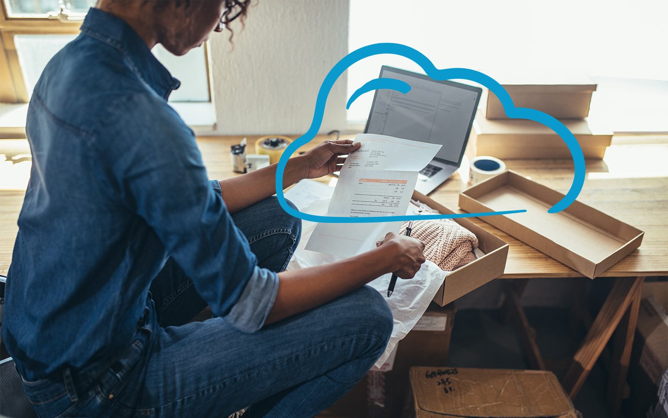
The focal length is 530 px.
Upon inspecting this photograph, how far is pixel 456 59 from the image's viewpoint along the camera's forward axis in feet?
6.45

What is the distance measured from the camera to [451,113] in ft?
5.17

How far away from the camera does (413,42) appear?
6.34ft

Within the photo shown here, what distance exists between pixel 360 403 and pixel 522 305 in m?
0.84

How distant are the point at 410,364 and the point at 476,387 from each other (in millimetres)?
205

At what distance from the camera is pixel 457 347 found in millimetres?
1831

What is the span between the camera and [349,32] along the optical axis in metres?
1.83

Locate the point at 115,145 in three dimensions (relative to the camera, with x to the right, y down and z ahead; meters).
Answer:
(-0.29, -0.08, 0.71)

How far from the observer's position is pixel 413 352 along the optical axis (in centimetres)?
148

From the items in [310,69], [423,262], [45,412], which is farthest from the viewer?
[310,69]

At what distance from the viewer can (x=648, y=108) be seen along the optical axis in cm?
205

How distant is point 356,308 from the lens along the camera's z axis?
96cm

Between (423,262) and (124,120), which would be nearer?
(124,120)

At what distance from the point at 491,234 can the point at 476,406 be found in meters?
0.44

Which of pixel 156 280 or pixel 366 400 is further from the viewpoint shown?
pixel 366 400

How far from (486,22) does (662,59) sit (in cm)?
73

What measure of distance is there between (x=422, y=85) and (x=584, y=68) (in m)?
0.85

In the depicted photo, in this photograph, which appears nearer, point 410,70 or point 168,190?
point 168,190

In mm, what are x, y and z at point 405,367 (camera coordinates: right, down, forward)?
(206, 451, 1511)

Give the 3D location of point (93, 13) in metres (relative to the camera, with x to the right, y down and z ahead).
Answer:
(-0.36, -0.29, 0.79)

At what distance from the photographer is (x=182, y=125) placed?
76 centimetres

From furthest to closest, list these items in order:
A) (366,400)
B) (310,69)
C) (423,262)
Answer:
(310,69) → (366,400) → (423,262)

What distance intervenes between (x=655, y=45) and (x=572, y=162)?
2.20 feet
